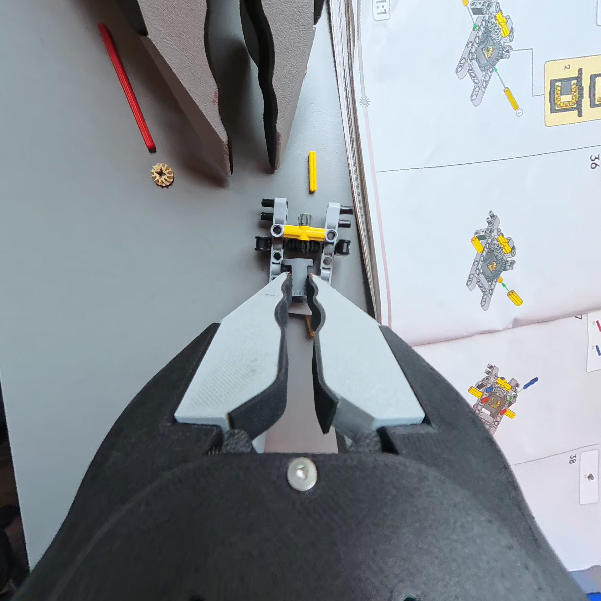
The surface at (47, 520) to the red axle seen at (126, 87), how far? 11.9in
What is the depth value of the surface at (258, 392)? 2.7in
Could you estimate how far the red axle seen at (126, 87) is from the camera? 5.6in
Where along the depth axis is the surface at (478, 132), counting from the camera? 6.5in
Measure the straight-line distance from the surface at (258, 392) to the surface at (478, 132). 8.2in
